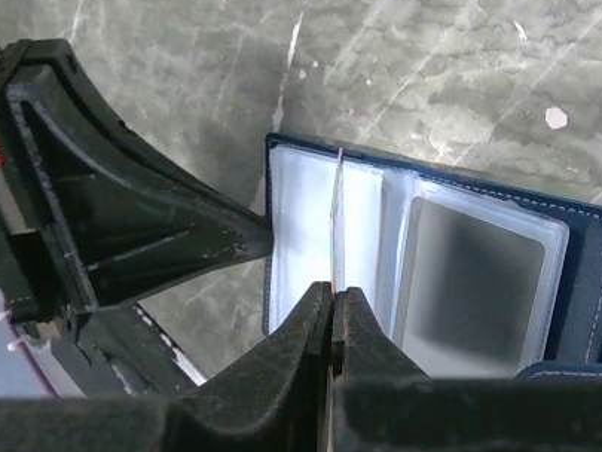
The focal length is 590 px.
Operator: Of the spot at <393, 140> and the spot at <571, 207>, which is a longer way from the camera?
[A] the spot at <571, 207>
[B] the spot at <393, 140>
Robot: B
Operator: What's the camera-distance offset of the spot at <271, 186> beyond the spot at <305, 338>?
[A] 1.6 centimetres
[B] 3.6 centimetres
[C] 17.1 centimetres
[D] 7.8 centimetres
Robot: C
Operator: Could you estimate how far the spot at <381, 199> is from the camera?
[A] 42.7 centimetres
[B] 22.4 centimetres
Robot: B
